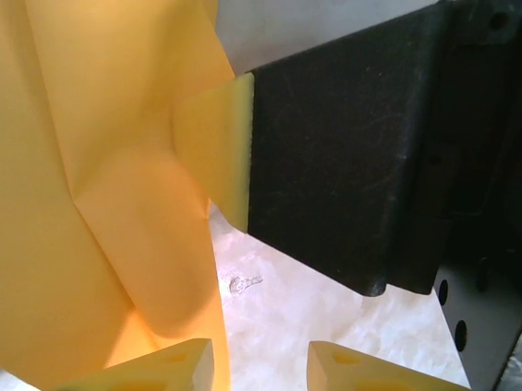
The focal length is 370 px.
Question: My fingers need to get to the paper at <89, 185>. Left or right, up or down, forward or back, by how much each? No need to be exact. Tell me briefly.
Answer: Looks like 0.05 meters left, 0.04 meters up and 0.02 meters forward.

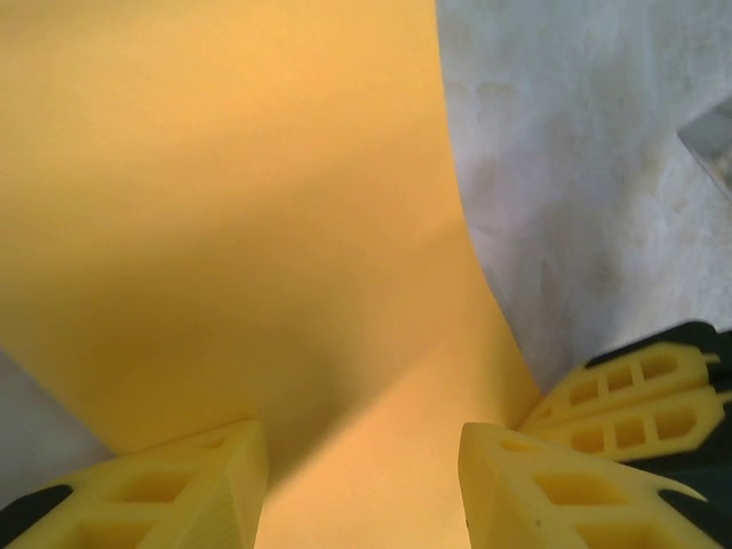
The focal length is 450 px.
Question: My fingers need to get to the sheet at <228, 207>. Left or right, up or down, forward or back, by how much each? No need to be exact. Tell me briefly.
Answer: Looks like 0.03 meters left, 0.05 meters up and 0.02 meters forward.

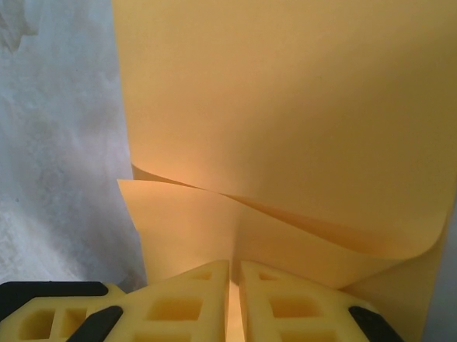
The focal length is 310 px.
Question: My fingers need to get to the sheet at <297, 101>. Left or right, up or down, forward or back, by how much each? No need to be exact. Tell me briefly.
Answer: Looks like 0.01 meters right, 0.05 meters up and 0.00 meters back.

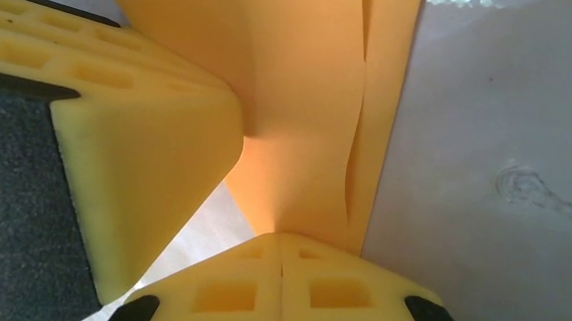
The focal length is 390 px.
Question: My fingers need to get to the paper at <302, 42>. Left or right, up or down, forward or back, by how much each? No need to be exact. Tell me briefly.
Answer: Looks like 0.00 meters right, 0.05 meters up and 0.00 meters forward.

